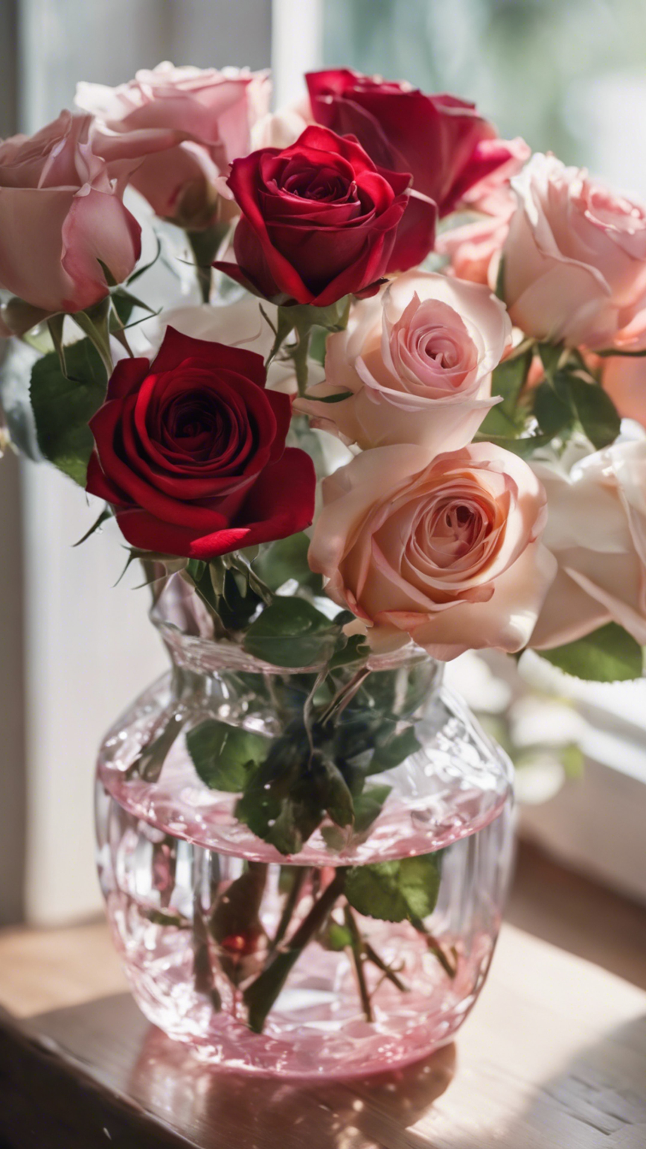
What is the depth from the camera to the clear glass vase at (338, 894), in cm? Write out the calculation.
Opposite edges: (178, 576), (178, 1039)
True size parallel to the image plane ≈ 17.5 cm
Apparent size = 1039 − 576 = 463 px
Focal length ≈ 2570 px
Distance from the camera = focal length × true size / apparent size = 2570 × 17.5 / 463 = 97.1 cm
